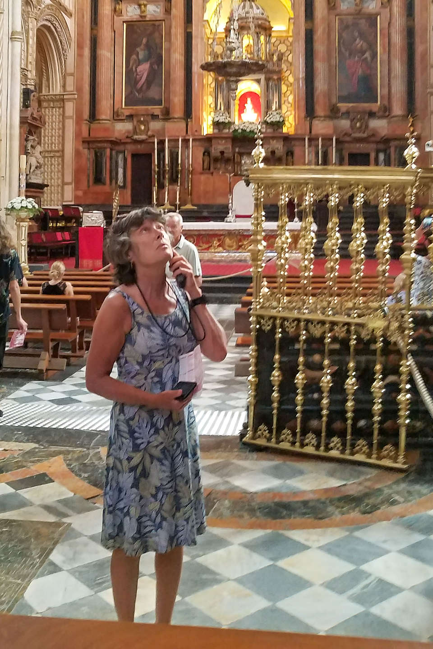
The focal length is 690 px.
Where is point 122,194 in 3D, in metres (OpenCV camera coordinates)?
(-2.64, -3.65, 19.30)

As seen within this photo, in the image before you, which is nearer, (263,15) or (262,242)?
(262,242)

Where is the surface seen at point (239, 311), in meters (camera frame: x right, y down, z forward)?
(0.24, -0.13, 7.14)

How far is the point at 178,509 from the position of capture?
7.04ft

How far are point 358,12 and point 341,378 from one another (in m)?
16.7

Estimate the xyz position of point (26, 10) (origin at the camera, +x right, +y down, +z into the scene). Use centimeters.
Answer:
(-437, -722, 1580)

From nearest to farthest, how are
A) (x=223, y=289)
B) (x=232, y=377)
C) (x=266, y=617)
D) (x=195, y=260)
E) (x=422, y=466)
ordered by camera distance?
(x=266, y=617)
(x=422, y=466)
(x=195, y=260)
(x=232, y=377)
(x=223, y=289)

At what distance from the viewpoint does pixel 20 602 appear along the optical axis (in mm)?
2635

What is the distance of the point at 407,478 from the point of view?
407 cm

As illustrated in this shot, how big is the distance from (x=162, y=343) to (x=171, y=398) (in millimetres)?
185

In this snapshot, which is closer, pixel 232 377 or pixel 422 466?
pixel 422 466

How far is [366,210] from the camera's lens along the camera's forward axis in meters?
16.7

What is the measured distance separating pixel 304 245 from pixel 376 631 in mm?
2577

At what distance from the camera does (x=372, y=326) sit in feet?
14.3

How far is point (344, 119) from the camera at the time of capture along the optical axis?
1862cm

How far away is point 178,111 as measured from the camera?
18672 millimetres

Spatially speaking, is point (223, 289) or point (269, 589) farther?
point (223, 289)

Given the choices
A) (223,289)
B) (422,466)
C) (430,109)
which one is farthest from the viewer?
(430,109)

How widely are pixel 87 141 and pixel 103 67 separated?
2.09m

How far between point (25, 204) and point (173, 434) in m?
9.38

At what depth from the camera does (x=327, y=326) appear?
4426 millimetres

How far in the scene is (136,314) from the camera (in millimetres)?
2076

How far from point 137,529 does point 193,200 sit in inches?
671
